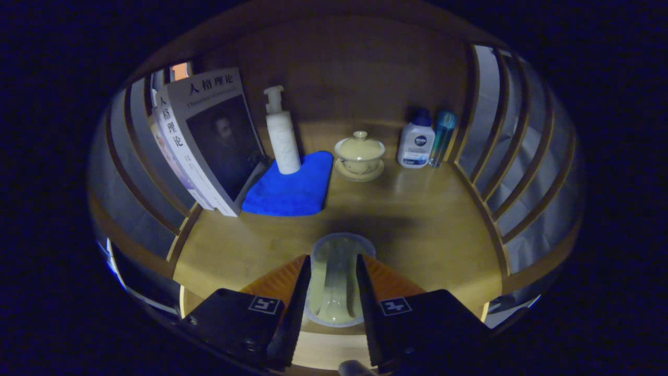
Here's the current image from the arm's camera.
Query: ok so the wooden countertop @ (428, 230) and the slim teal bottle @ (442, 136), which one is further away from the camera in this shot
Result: slim teal bottle
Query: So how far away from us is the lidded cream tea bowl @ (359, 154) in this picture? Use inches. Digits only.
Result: 9.9
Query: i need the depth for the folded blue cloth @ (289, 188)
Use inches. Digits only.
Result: 10.4
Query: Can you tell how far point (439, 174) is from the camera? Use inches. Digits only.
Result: 11.7
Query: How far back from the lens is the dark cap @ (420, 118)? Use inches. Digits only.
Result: 9.5
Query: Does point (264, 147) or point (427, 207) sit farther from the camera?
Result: point (264, 147)
